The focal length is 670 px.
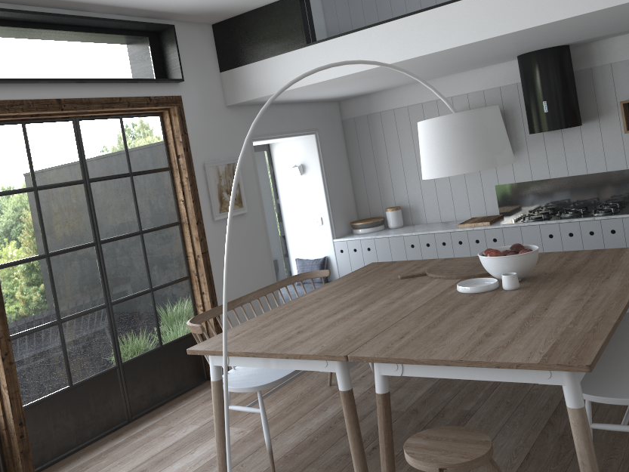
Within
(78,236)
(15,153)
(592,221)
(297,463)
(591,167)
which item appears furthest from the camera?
(591,167)

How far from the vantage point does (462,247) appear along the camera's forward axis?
6.08 metres

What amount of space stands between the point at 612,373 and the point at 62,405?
10.3 feet

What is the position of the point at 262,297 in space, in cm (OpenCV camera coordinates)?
(-45, 53, 575)

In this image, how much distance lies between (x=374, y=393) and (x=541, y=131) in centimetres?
269

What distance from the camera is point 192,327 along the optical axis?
3.63 meters

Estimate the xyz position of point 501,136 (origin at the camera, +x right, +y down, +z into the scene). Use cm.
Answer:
(89, -48, 324)

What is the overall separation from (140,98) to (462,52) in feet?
7.67

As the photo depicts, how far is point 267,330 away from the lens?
3495 mm

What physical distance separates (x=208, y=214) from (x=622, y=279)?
300cm

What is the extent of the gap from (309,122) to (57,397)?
11.8 feet

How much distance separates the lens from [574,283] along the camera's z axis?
11.4 feet

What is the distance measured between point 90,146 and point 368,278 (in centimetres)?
211

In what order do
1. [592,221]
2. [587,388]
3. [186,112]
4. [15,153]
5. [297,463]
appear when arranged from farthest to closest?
[592,221]
[186,112]
[15,153]
[297,463]
[587,388]

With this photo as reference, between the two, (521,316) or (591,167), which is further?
(591,167)

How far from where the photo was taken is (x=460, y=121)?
3.19 meters

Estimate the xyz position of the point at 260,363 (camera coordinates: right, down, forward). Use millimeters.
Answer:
(-259, 605, 3214)

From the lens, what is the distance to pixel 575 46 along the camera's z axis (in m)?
5.82

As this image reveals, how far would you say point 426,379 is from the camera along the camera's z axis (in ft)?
15.2

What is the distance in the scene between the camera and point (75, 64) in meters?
4.40

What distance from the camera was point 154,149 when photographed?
500 cm

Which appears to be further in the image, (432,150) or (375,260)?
(375,260)

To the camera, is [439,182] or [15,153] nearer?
[15,153]
